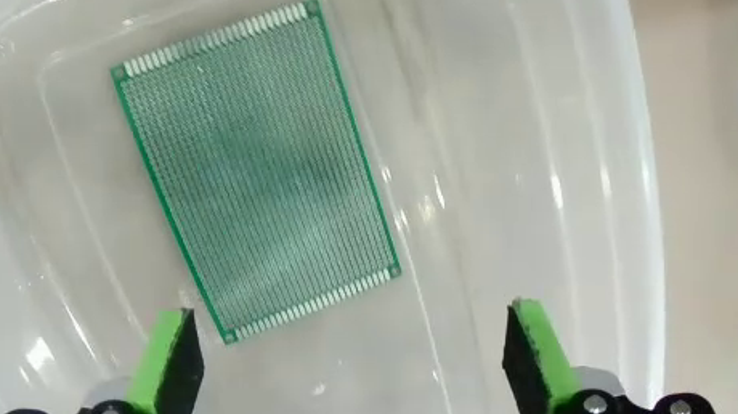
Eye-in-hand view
- true width of the thin green square board: 8.0 centimetres
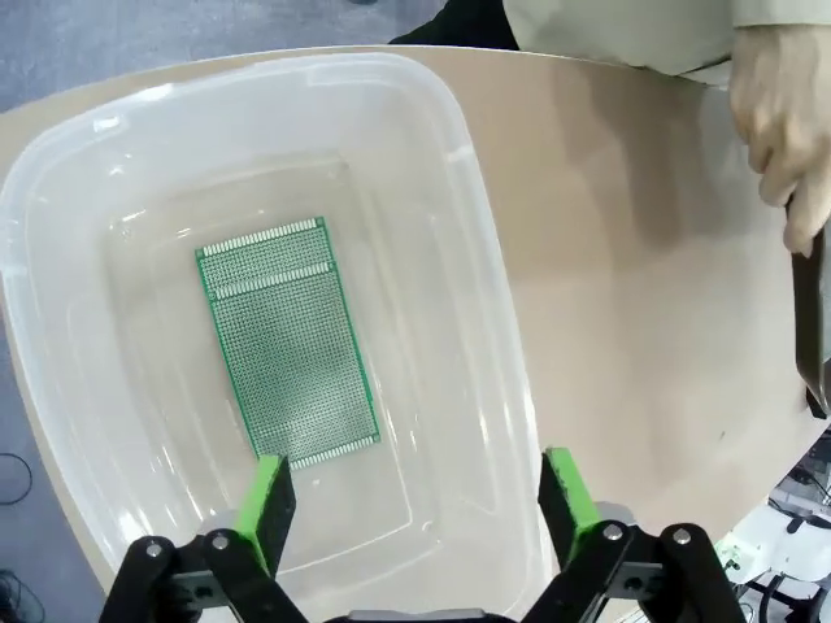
- true width of the thin green perforated board: 8.0 centimetres
